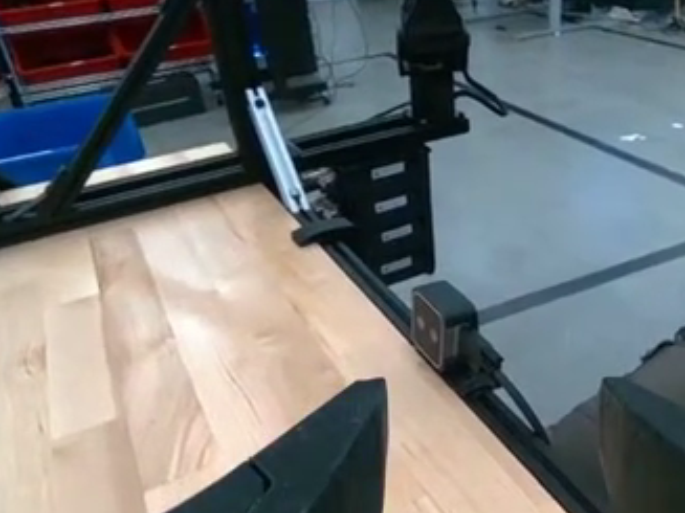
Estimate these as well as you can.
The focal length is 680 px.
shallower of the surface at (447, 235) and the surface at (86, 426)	surface at (86, 426)
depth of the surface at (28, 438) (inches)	18.2
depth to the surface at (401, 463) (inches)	15.3
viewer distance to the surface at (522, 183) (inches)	111.5
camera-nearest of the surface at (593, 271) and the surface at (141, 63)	surface at (141, 63)
